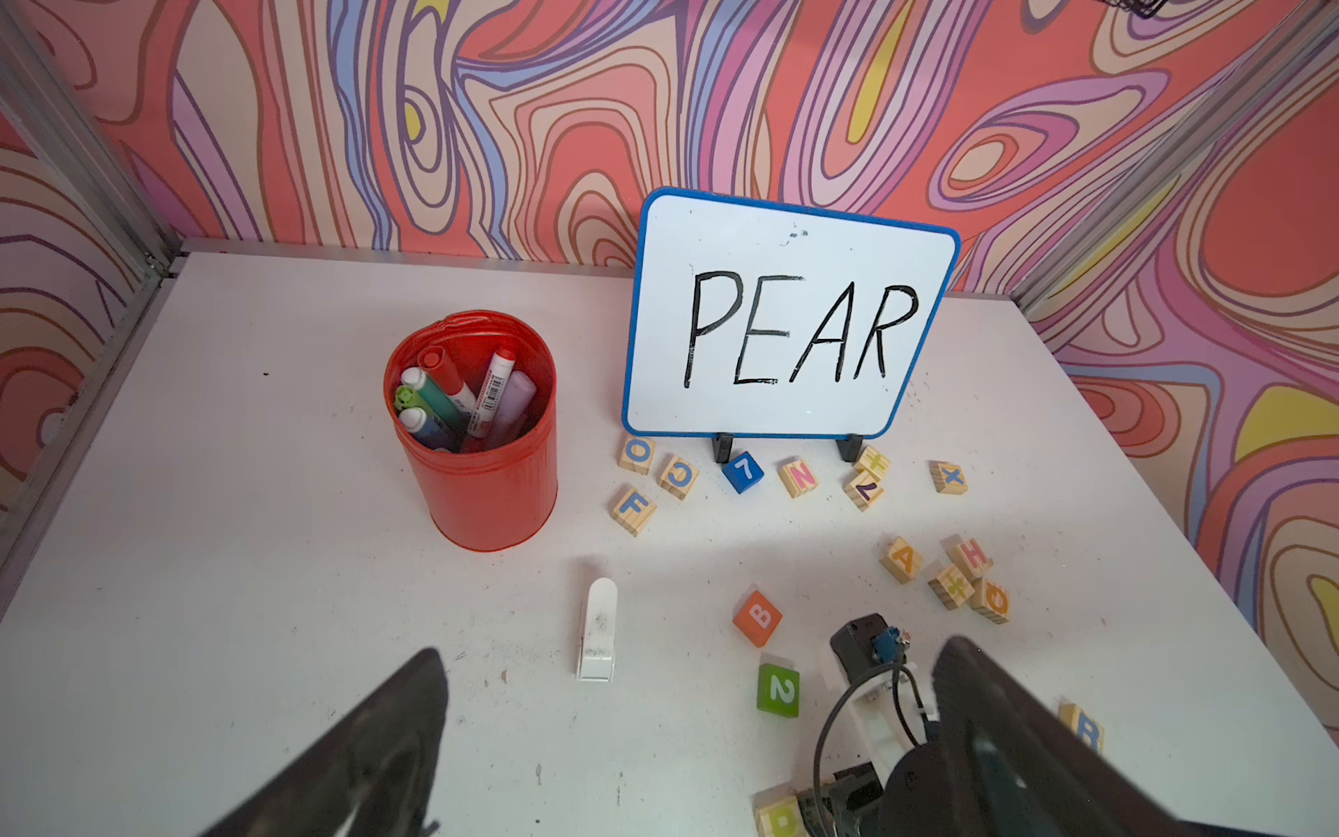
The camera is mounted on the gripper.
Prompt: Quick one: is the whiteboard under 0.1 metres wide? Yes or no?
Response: No.

